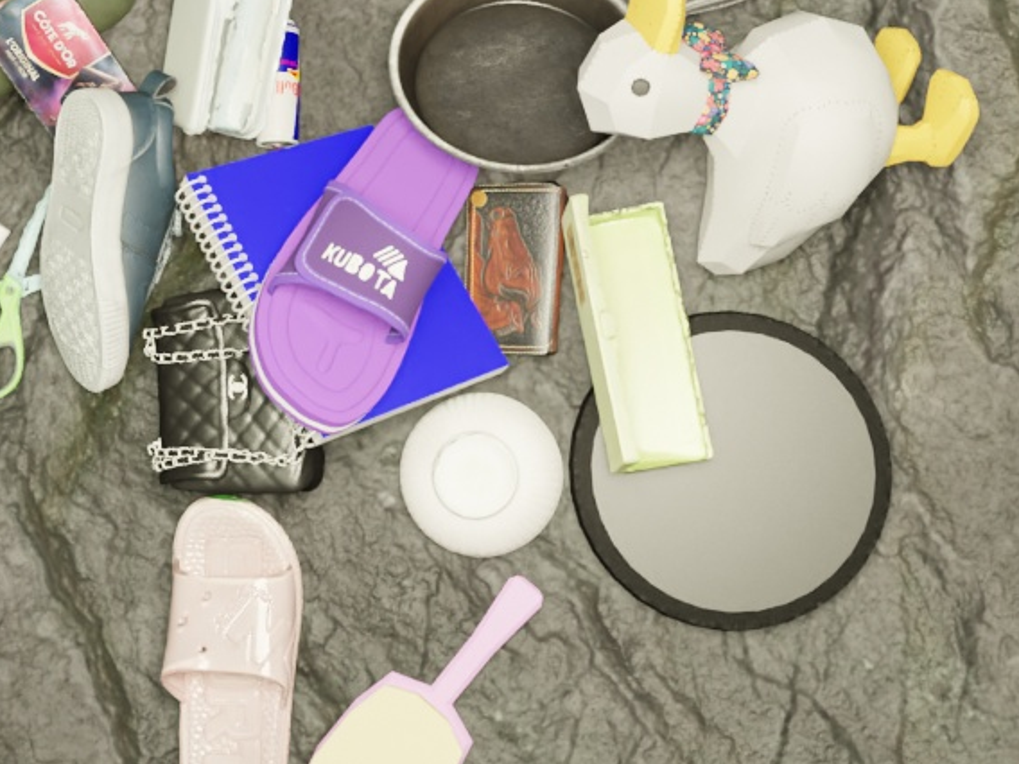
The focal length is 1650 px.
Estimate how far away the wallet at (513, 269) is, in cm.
119.3
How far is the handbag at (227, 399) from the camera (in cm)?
116.7
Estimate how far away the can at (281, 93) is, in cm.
123.4
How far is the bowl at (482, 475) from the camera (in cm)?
116.4
